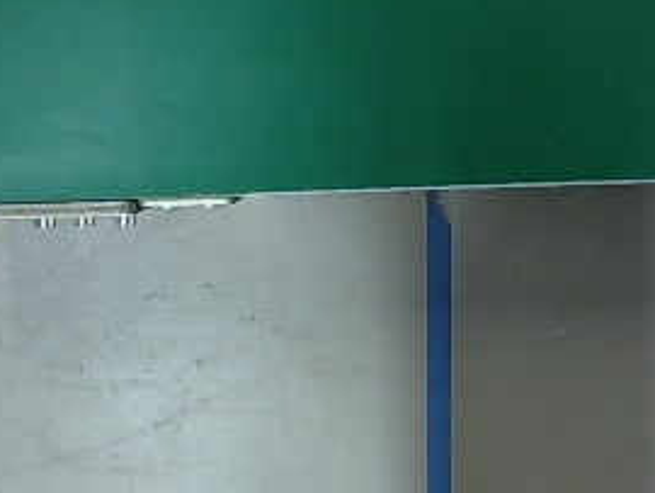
- the surface at [331, 27] camera distance: 383 mm.
- spatial distance the surface at [265, 414] to the surface at [226, 239]: 76 mm.
- camera range to the surface at [270, 290]: 467 mm.
